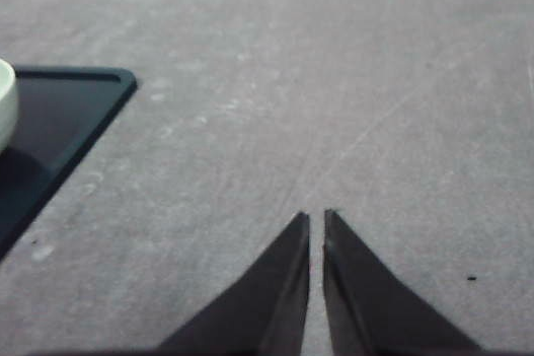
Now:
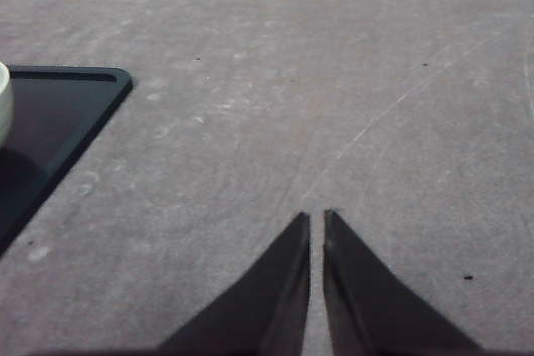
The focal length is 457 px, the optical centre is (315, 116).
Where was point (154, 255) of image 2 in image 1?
[157, 254]
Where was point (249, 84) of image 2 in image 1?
[253, 85]
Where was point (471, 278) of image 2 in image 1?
[475, 279]
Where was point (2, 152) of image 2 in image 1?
[6, 152]
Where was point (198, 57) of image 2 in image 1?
[201, 58]
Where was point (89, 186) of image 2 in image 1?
[93, 185]
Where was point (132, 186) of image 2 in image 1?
[135, 185]
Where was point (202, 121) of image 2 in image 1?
[205, 121]
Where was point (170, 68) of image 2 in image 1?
[174, 69]
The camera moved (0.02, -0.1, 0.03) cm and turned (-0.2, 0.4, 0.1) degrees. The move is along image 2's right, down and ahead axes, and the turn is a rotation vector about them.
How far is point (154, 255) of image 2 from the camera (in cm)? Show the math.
Match in image 1: (157, 254)
Lens distortion: small
With the camera's turn undone = (157, 254) rotated by (0.2, -0.4, -0.1) degrees = (154, 253)
Shift in y = 253 − 255 = -2 px, too small to triangulate
Depth by eye ≈ 26.1 cm
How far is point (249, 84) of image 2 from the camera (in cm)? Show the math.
Match in image 1: (253, 85)
Lens distortion: small
With the camera's turn undone = (253, 85) rotated by (0.2, -0.4, -0.1) degrees = (250, 83)
Shift in x = 250 − 249 = 1 px, too small to triangulate
Depth by eye ≈ 42.0 cm
